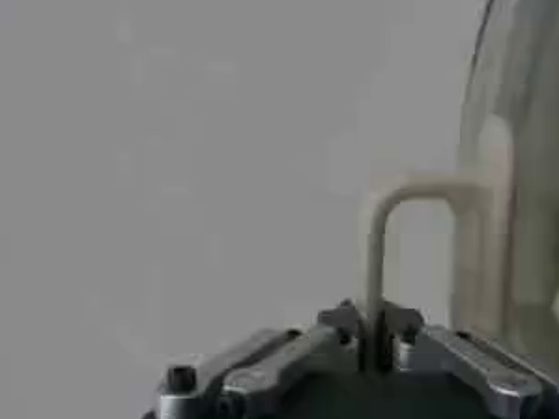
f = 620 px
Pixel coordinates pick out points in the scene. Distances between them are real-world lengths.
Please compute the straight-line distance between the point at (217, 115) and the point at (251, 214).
8.9 centimeters

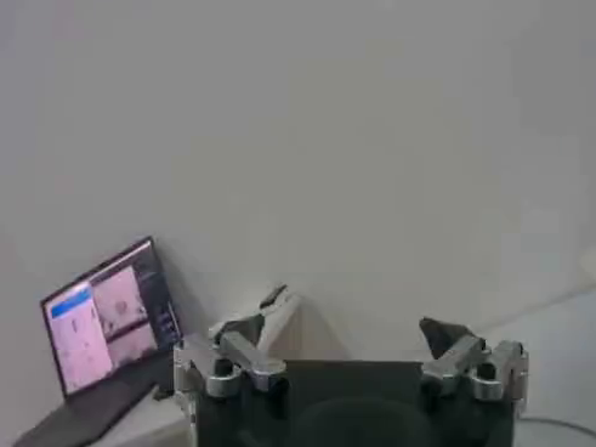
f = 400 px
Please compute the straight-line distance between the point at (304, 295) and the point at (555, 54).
58.6 centimeters

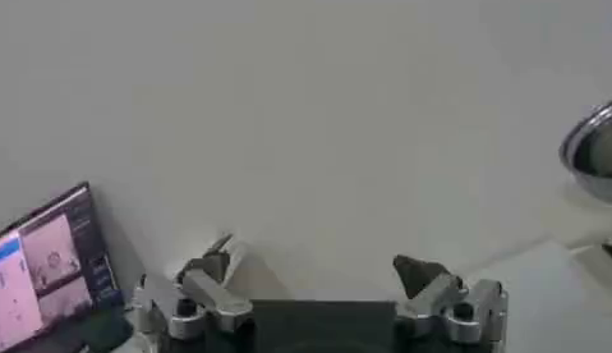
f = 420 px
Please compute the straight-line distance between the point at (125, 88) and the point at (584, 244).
72.0 centimeters

